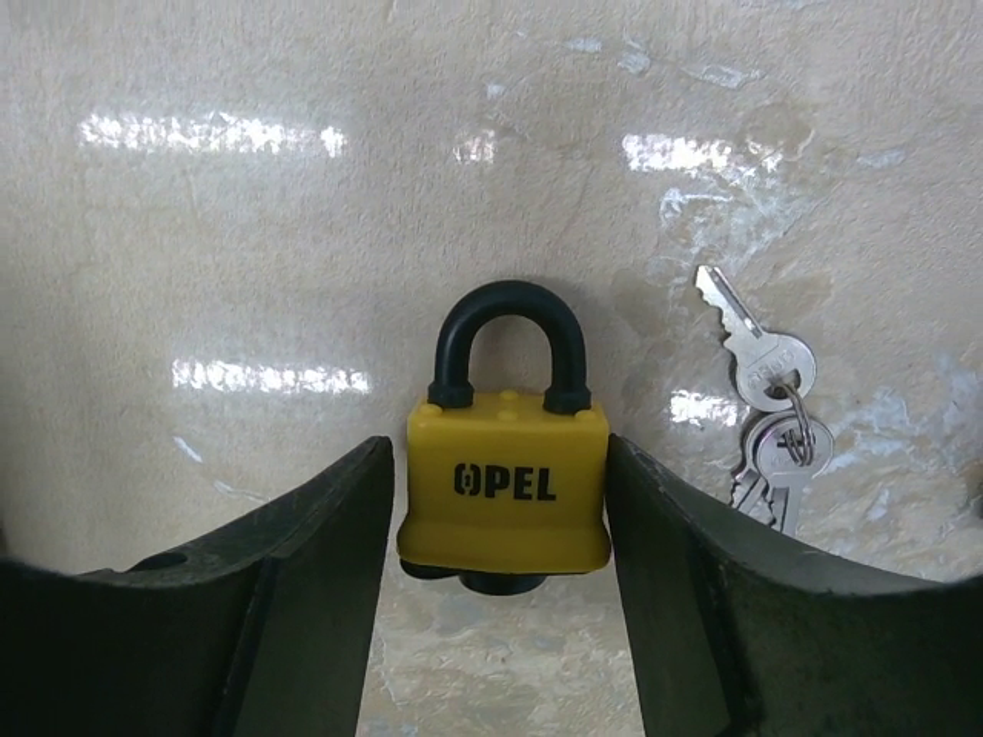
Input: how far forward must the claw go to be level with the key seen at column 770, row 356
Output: 13 millimetres
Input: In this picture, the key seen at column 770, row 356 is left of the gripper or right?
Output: right
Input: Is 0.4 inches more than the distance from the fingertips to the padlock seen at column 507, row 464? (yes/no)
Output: no
